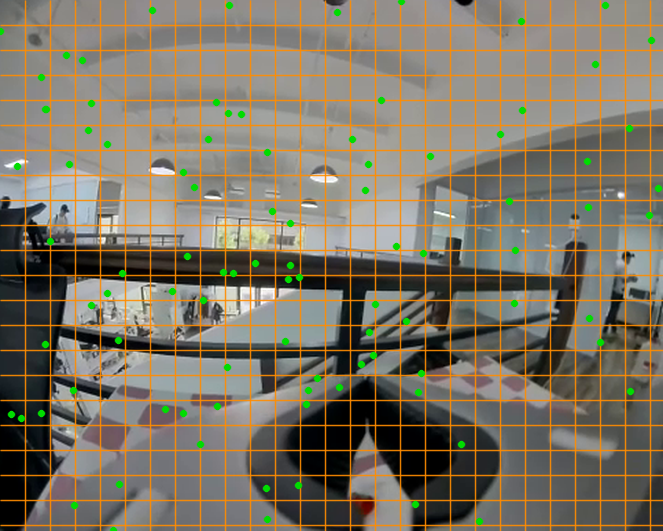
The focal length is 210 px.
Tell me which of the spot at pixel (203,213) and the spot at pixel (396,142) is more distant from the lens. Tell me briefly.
It would be the spot at pixel (203,213).
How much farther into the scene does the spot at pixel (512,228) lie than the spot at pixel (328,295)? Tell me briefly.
Roughly 1.06 m.
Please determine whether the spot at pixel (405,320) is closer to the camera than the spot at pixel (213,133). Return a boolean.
True
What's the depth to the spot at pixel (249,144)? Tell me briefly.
Estimated at 4.10 m.
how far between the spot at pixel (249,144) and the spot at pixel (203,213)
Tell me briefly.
Around 2.24 m.
